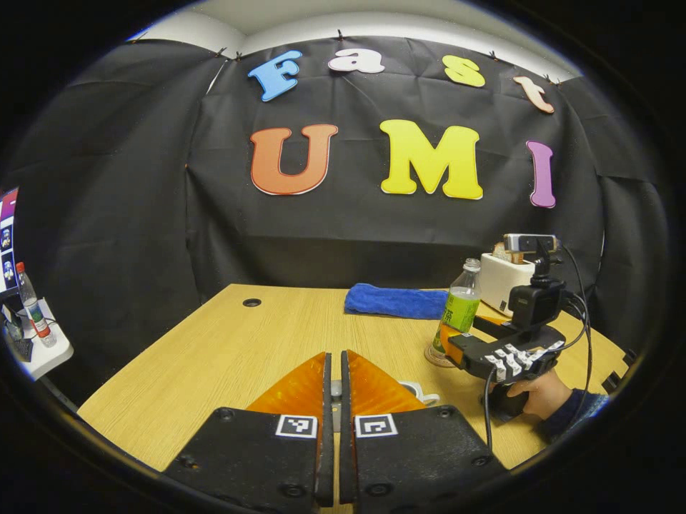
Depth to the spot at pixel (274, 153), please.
0.663 m.
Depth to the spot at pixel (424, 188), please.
0.619 m.
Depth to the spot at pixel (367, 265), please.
0.668 m.
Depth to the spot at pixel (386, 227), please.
0.643 m.
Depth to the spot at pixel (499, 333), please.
0.252 m.
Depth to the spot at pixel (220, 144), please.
0.651 m.
